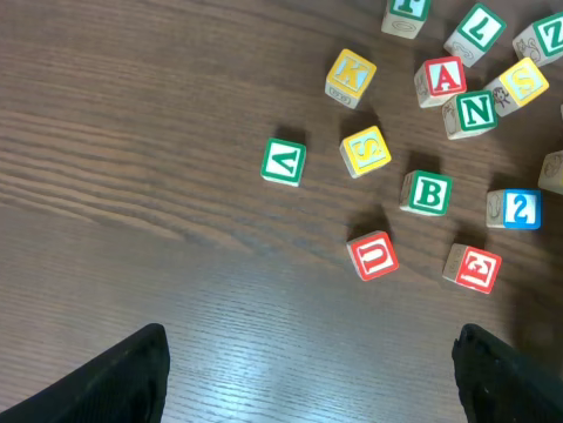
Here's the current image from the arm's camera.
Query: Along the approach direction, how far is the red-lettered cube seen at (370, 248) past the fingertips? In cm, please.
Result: 18.0 centimeters
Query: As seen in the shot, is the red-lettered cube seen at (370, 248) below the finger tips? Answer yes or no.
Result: no
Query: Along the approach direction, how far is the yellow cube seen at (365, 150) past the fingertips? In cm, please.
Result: 21.4 centimeters
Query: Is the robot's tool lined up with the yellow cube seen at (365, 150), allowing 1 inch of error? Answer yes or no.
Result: no
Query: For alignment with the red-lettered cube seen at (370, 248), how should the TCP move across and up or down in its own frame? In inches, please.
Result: right by 1.8 inches; down by 3.2 inches
